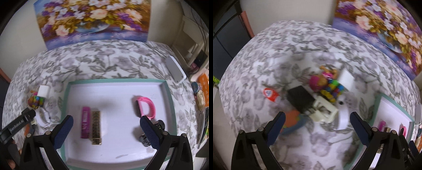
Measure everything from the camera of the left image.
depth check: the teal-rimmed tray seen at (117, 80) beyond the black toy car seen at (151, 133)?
yes

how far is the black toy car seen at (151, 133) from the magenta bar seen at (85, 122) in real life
The direct distance between the magenta bar seen at (85, 122) and the black toy car seen at (151, 133) works out to 146 millimeters.

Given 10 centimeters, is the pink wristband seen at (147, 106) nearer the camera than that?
no

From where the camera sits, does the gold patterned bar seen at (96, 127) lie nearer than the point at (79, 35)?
yes

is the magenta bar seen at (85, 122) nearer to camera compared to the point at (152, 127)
no

